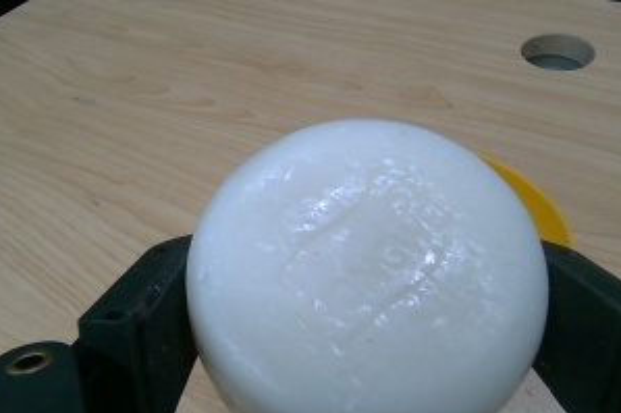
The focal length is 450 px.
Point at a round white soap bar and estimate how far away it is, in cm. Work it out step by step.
Location: (366, 264)
Opposite edges: (187, 293), (547, 293)
Size in pixels = 547 - 187 = 360 px
Physical size ~ 6.3 cm
Distance from the camera = focal length * physical size / size in pixels = 450 * 6.3 / 360 = 7.9 cm
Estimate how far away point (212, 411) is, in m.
0.20
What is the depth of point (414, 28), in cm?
37.6
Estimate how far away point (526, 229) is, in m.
0.08
